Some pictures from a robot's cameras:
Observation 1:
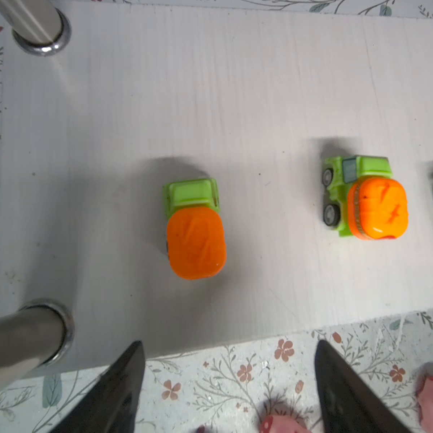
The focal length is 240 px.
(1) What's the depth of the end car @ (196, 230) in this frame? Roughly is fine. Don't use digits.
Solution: eleven centimetres
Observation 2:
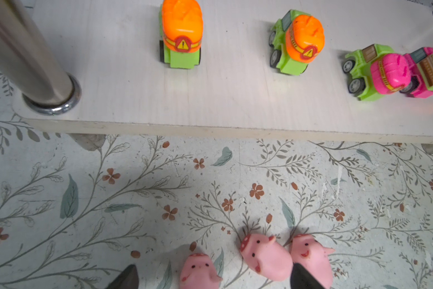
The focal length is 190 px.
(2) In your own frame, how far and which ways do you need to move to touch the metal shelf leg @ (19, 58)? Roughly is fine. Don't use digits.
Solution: nine centimetres to the left; nine centimetres up; four centimetres forward
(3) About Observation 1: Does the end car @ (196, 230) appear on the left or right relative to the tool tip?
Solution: left
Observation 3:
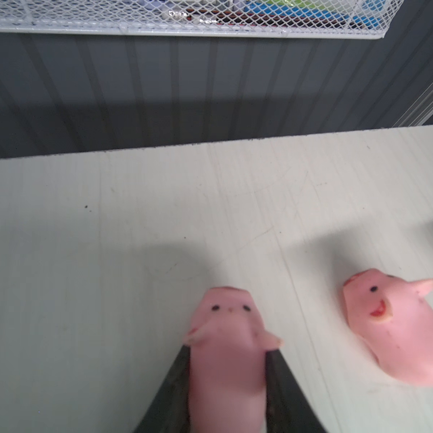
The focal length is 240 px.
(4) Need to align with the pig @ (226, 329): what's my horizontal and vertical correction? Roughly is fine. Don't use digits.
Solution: zero centimetres to the right; two centimetres up
